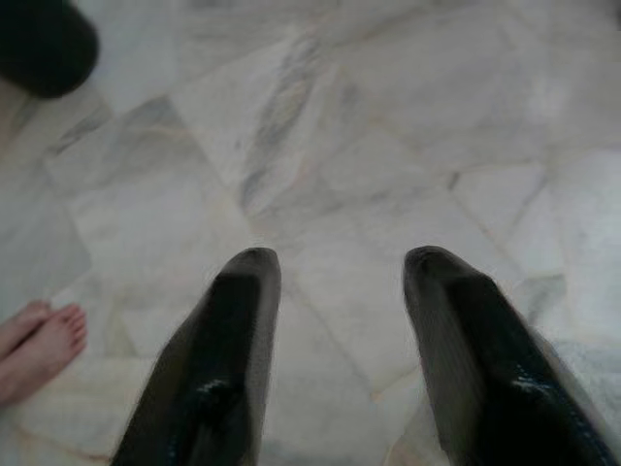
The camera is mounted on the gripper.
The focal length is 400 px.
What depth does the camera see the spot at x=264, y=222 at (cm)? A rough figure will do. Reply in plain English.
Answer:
Roughly 77 cm from the viewpoint.
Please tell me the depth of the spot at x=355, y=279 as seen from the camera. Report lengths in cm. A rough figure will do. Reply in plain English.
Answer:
About 70 cm from the camera.
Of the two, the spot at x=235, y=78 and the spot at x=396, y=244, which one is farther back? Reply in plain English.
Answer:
The spot at x=235, y=78.
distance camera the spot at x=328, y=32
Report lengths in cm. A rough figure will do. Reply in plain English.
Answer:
Its depth is about 84 cm.
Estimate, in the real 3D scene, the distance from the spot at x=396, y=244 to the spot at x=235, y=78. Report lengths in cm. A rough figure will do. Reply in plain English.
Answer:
Straight line: 50 cm.
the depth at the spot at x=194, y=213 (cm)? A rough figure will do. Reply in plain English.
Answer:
81 cm, roughly.
